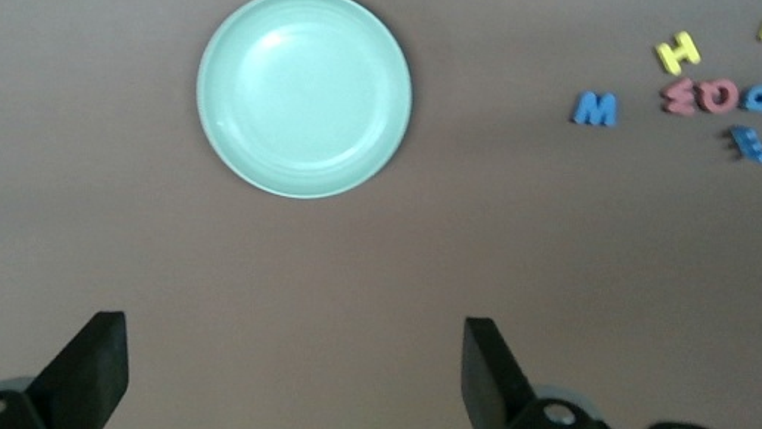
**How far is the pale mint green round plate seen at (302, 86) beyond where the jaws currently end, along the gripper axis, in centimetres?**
40.1 centimetres

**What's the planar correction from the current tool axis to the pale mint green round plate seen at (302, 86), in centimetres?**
left by 1.9 centimetres, up by 7.0 centimetres

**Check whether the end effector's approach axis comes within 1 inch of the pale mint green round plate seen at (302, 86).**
no

